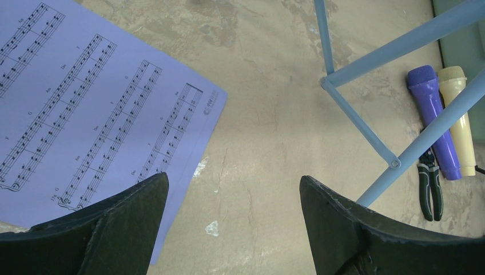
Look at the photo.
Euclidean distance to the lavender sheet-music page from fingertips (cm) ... 17.8
